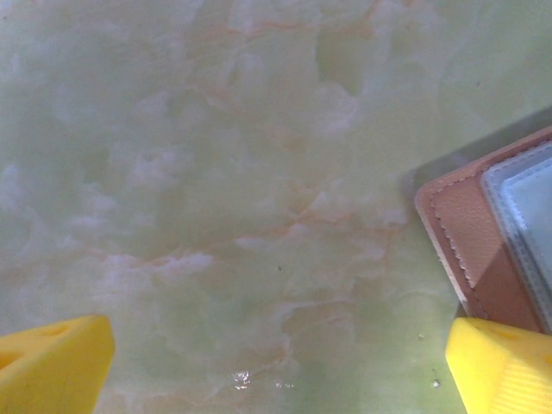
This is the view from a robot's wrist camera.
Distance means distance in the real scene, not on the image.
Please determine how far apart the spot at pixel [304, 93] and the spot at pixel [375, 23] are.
2.7 centimetres.

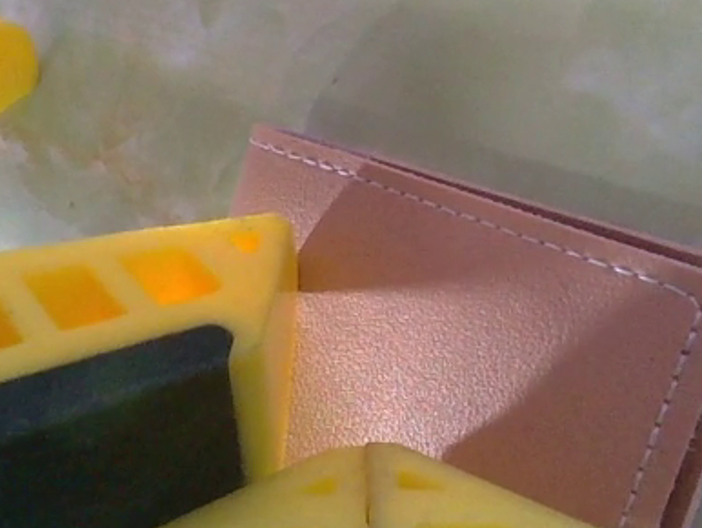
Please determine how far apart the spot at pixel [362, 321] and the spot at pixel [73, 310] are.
5.0 centimetres.

